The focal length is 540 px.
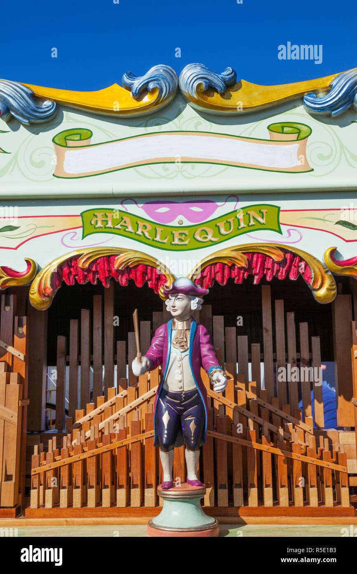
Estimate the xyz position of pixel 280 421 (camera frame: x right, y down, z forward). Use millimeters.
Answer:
(1007, 1328, 5379)

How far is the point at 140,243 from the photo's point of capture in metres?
5.40

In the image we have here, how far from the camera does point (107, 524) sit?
483cm

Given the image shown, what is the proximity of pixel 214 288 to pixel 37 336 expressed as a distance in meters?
2.23

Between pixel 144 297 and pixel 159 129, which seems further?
pixel 144 297

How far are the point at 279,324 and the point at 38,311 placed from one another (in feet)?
8.90

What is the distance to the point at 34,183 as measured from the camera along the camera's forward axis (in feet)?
18.1

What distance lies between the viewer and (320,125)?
5535mm

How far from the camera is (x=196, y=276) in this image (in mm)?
5270

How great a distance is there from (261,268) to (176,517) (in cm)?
241

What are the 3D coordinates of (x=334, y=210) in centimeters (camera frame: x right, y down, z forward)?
(155, -76, 542)

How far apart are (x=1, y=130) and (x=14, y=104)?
0.32 m

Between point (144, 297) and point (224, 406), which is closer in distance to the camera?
point (224, 406)

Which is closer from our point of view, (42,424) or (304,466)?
(304,466)

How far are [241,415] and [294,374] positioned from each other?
90 cm

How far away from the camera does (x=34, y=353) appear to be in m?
6.07

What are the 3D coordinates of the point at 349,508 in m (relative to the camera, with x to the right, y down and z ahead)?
(1.55, 2.00, 4.92)

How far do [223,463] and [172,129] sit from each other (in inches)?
130

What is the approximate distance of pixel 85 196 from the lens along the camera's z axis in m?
5.48

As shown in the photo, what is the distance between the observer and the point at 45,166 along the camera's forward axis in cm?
558

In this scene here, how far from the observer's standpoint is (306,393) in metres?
5.85
